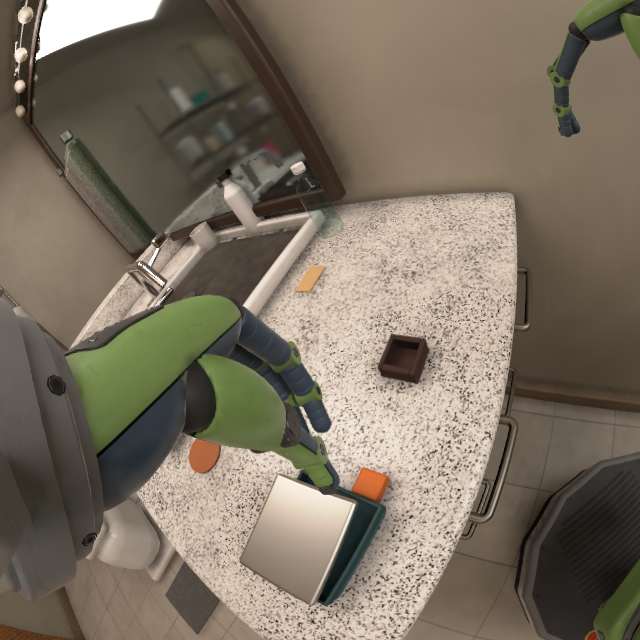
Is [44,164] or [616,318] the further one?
[44,164]

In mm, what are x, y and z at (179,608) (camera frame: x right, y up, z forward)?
(-750, -1540, 844)

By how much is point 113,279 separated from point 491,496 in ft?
8.19

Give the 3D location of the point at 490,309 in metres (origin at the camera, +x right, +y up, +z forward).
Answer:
(0.227, 0.014, 0.337)

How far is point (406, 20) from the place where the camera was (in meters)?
0.28

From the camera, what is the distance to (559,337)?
0.67 metres

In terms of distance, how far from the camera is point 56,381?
0.03 metres

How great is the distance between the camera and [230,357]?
6.11 inches

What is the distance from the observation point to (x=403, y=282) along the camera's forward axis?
1.452 feet

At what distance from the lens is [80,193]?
3.811 ft

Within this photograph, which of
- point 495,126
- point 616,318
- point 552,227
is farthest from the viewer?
point 616,318

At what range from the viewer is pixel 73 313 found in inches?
63.43

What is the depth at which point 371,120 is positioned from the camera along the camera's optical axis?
487 millimetres

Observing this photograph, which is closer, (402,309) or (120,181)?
(402,309)

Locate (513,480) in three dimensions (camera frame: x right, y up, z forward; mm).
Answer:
(716, -594, 782)

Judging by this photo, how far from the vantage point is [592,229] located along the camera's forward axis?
39.5 cm

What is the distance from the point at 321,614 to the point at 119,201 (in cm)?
165.6

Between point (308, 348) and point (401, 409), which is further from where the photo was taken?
point (308, 348)

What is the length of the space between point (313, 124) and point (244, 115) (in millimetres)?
160

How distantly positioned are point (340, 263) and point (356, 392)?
28.0 centimetres

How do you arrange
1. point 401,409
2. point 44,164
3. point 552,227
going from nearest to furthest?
point 401,409 → point 552,227 → point 44,164

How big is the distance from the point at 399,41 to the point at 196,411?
592 mm

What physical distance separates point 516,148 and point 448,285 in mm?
322
